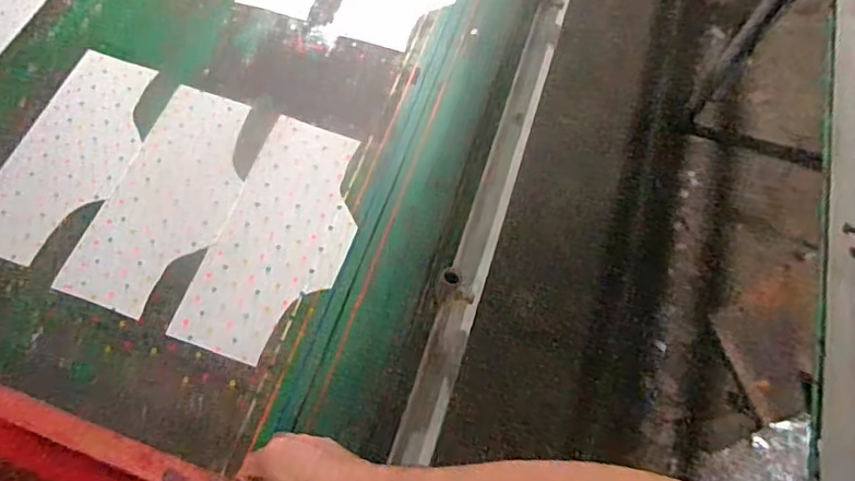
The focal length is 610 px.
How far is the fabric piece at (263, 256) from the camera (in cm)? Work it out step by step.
Endpoints: (336, 133), (221, 357)
Actual size ≈ 29.6 cm
Size in pixels = √((336 − 221)² + (357 − 133)²) = 252 px
Depth = focal length × actual size ÷ size in pixels = 610 × 29.6 ÷ 252 = 71.7 cm
